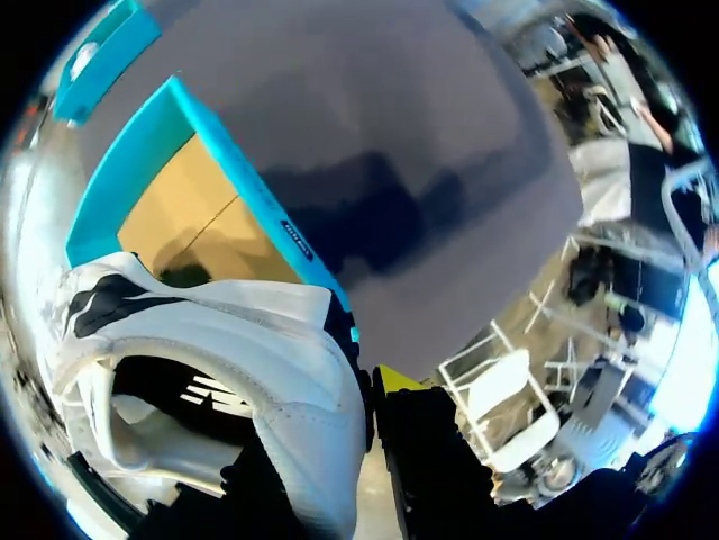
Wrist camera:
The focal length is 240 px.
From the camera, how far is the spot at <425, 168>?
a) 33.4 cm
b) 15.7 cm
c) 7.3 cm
a)
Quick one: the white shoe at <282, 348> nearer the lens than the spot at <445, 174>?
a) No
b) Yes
b)
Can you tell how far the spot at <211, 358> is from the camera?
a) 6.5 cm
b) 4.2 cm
a)
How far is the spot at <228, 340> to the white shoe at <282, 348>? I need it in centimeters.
2.0 cm
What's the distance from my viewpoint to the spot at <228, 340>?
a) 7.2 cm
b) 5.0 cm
a)
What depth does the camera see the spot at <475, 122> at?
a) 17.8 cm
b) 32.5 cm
b)
